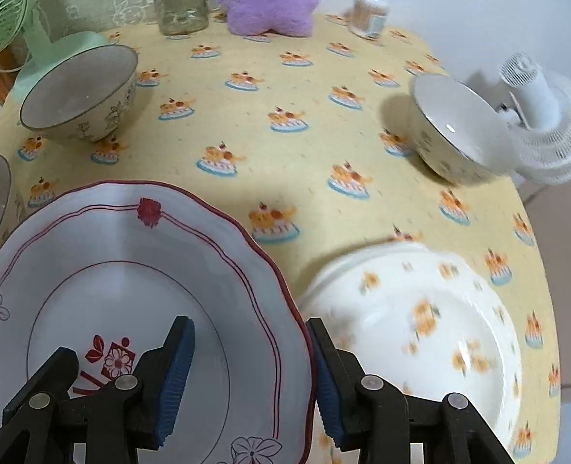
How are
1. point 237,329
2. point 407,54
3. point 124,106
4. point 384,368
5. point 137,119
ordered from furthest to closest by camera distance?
point 407,54
point 137,119
point 124,106
point 384,368
point 237,329

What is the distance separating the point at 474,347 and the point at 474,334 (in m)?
0.01

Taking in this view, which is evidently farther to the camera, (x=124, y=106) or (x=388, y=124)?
(x=388, y=124)

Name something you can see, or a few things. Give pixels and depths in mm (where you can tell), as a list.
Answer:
- desk [297,78]: 315 mm
- small bowl [456,131]: 273 mm
- white fan [548,122]
- floral plate [418,320]: 181 mm

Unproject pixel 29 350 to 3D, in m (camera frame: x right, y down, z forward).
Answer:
(-0.133, 0.062, 0.104)

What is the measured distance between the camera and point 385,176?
26.7 centimetres

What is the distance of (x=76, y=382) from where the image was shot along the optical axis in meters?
0.10

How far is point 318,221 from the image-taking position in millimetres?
238

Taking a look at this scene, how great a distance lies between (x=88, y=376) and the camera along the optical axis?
0.355 ft

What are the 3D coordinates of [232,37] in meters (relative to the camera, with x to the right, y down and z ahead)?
(-0.064, -0.275, 0.349)

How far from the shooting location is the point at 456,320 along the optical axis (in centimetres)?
18.0

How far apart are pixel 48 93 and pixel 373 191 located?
0.34 meters

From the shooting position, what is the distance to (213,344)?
4.53 inches

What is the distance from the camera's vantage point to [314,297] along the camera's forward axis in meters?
0.17

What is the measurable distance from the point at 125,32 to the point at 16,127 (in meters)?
0.23

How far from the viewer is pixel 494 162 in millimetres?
244

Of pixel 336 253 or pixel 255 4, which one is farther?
pixel 255 4

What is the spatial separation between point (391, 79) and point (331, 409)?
1.280 ft
